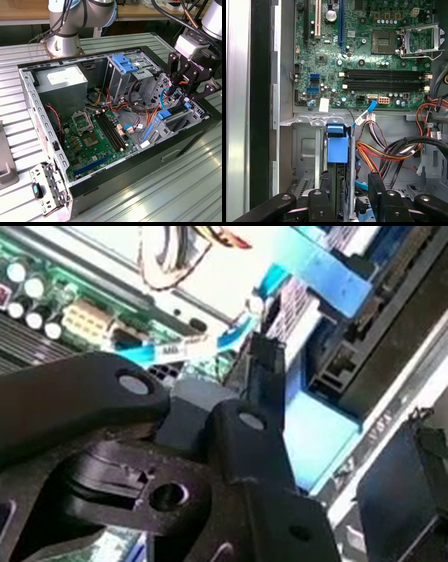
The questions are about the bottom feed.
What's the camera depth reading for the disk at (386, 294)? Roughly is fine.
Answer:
0.18 m
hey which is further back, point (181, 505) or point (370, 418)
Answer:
point (370, 418)
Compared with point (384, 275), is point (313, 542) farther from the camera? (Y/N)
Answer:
N
